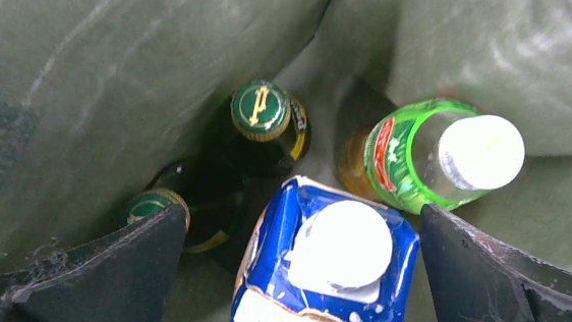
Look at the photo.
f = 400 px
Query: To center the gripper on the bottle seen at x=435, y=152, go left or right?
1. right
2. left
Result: 1. right
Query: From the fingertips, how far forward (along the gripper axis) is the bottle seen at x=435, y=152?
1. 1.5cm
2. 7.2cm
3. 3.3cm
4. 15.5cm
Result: 3. 3.3cm
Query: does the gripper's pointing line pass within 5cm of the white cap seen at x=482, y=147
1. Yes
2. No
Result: 2. No
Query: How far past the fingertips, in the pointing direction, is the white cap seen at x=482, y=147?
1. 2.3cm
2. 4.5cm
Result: 1. 2.3cm
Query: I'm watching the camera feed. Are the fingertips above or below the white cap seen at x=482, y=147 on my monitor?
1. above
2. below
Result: 2. below
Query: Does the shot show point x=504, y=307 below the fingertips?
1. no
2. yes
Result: 2. yes
